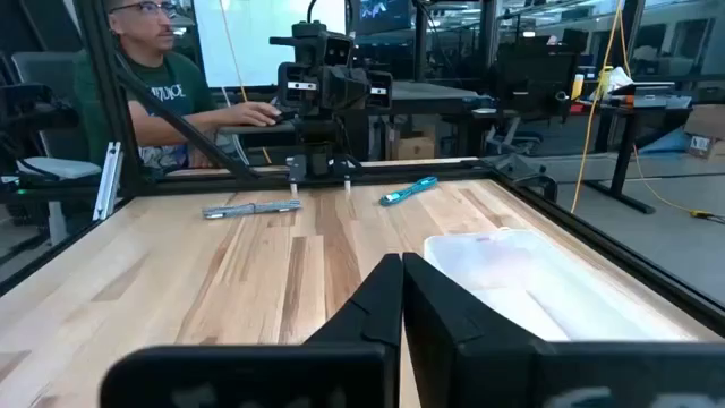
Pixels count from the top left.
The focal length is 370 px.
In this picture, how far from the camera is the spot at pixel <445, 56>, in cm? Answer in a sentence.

The z-distance from the camera to the spot at pixel <445, 56> is 341.4 cm.

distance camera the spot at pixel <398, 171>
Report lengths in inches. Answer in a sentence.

The spot at pixel <398, 171> appears at a camera distance of 31.1 in.

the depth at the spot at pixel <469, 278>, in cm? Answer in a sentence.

The spot at pixel <469, 278> has a depth from the camera of 41.0 cm.

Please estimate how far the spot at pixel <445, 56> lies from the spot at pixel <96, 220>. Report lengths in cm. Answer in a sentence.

A straight line from the spot at pixel <445, 56> to the spot at pixel <96, 220> would be 335.9 cm long.

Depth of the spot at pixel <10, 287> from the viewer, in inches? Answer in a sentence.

The spot at pixel <10, 287> sits 16.4 in from the camera.

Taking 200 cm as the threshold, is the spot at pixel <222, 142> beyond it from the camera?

Nope

